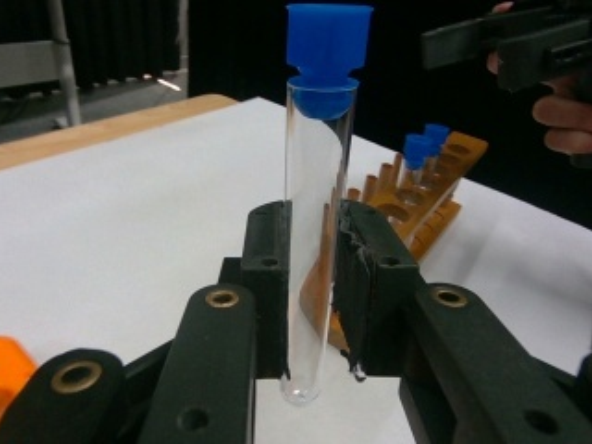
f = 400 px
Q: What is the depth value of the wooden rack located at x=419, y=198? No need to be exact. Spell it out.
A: eleven inches
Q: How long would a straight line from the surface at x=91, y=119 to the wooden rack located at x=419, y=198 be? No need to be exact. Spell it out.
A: seventy-eight inches
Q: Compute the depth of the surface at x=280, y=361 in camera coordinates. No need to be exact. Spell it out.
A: three inches
